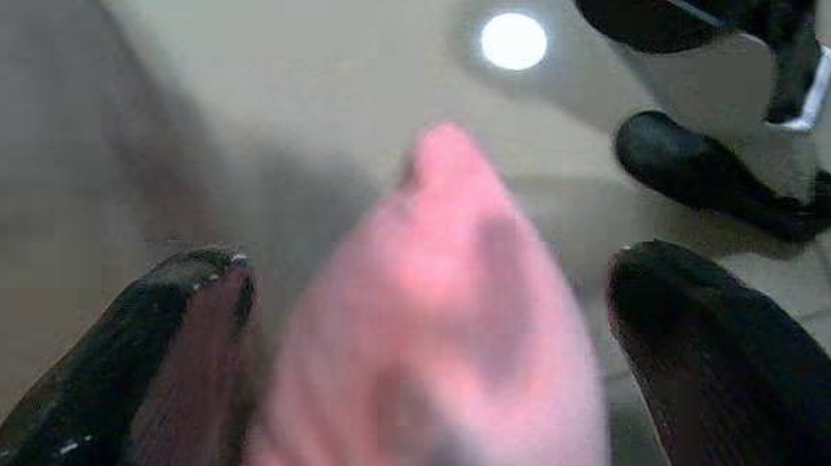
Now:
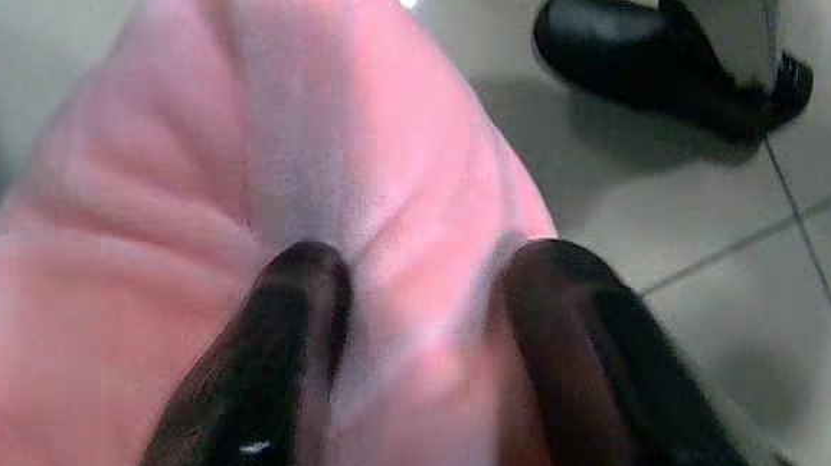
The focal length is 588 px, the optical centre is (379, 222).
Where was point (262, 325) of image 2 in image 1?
on the gripper
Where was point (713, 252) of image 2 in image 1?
hidden
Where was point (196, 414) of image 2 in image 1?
on the gripper
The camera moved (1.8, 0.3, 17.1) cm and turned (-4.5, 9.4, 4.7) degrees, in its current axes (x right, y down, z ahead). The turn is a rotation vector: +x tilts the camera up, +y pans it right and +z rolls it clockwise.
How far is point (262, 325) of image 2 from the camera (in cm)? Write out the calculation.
Match in image 1: it moves with the camera, so can't triangulate
Depth ≈ 7.3 cm
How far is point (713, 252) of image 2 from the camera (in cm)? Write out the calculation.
Match in image 1: hidden, so can't triangulate
Depth ≈ 43.9 cm
